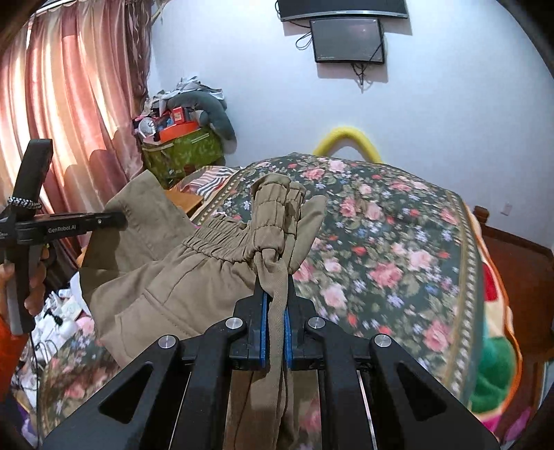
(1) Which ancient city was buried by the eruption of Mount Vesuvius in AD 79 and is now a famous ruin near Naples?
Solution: Pompeii
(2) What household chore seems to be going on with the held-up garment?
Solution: Folding or sorting clothes
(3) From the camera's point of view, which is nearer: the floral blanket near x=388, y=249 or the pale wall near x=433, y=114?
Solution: floral blanket
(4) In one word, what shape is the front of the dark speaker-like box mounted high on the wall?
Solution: Rectangular
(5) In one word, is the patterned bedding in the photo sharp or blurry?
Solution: Sharp
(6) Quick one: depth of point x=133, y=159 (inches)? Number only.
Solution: 58.1
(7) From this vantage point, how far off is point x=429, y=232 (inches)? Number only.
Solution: 14.4
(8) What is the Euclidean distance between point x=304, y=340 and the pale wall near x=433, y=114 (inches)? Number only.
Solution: 53.8
